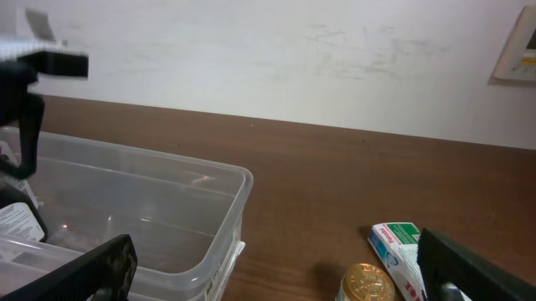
### The container at pixel [114, 189] sideways from the fingers: how far?
left by 18.1 cm

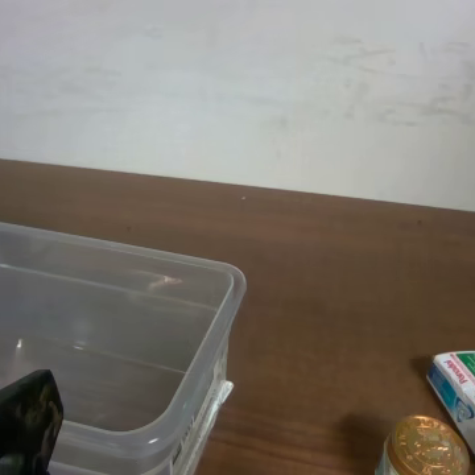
### The container at pixel [106, 312] sideways from the fingers: how far?
left by 11.6 cm

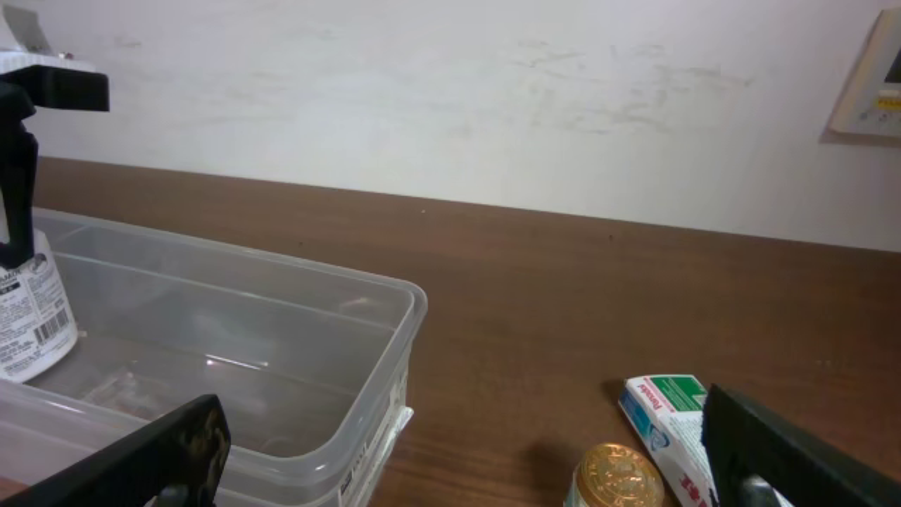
### The container at pixel [279, 331] sideways from the fingers: how far?
left by 11.3 cm

